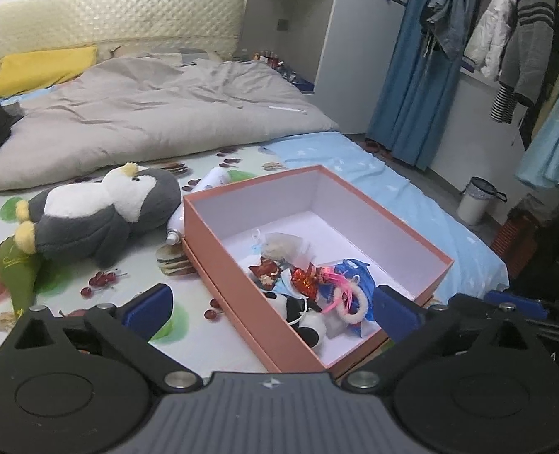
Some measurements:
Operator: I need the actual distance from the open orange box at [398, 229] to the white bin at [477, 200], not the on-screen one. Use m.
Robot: 1.741
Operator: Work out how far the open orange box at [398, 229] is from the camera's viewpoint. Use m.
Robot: 0.522
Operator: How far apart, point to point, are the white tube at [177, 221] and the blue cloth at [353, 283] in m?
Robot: 0.317
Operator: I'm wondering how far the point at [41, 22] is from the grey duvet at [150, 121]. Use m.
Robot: 1.419
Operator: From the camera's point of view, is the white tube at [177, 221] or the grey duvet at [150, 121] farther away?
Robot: grey duvet
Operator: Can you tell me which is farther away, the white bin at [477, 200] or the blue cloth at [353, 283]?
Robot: white bin
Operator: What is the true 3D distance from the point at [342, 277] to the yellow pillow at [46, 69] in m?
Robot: 1.762
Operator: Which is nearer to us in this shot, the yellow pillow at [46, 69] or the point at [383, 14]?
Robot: yellow pillow at [46, 69]
